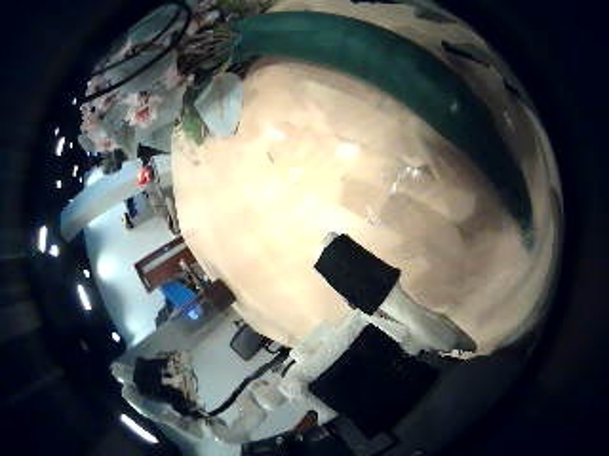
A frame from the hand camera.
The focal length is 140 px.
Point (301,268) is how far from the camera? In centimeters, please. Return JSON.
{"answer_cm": 17.1}
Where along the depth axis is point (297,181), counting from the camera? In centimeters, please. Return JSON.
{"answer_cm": 12.0}
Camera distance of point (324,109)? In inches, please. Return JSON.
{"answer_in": 3.2}
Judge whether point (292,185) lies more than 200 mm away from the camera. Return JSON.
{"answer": false}
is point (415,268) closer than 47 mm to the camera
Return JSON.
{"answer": false}
